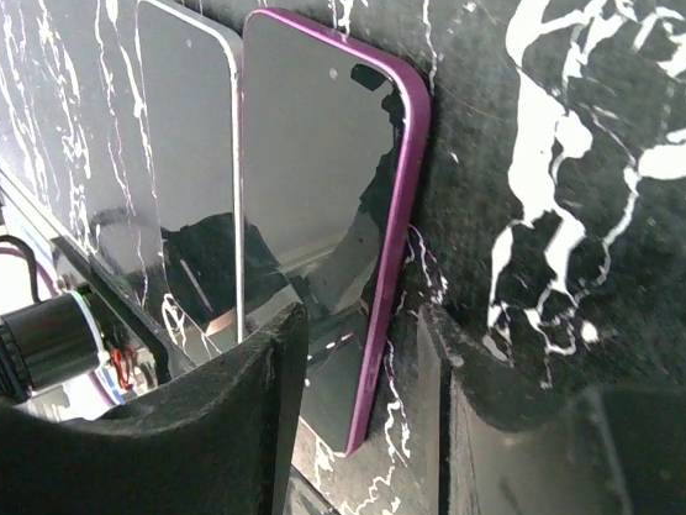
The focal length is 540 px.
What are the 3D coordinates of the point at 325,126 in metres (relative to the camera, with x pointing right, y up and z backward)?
(-0.005, 0.035, -0.145)

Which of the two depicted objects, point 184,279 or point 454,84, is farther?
point 184,279

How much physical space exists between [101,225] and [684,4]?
1.170ft

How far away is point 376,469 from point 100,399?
443mm

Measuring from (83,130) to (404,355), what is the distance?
0.264 metres

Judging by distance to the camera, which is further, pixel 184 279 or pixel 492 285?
pixel 184 279

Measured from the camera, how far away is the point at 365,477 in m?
0.209

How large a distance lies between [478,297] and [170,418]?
87 mm

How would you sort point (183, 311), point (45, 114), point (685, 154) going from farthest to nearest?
point (45, 114) → point (183, 311) → point (685, 154)

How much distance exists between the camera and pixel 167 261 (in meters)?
0.281

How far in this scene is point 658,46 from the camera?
87 mm

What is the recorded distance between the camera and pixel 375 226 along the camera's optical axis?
144 mm

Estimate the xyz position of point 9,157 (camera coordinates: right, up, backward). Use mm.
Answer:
(-308, 93, -519)

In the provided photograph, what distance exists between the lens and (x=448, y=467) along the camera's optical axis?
0.271 feet

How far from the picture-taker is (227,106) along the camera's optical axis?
0.180 metres

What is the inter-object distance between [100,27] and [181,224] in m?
0.107

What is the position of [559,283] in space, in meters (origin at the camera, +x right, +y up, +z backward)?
(0.049, -0.006, -0.117)

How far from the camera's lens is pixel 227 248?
0.218 meters

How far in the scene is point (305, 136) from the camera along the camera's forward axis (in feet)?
0.503

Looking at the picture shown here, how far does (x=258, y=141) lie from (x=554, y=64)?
98 mm

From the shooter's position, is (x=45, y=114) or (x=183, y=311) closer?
(x=183, y=311)

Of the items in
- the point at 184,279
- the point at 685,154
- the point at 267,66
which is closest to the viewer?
the point at 685,154

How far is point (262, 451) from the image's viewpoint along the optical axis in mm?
98
